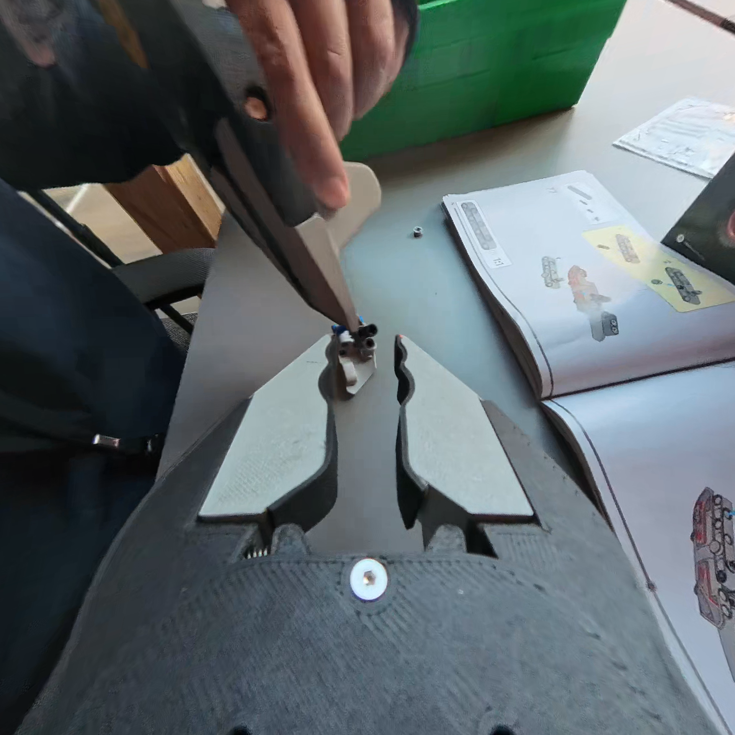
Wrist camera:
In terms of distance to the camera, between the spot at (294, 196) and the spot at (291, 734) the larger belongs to the spot at (294, 196).
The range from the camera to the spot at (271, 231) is 0.137 meters.
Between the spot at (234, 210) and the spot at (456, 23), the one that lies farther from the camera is the spot at (456, 23).
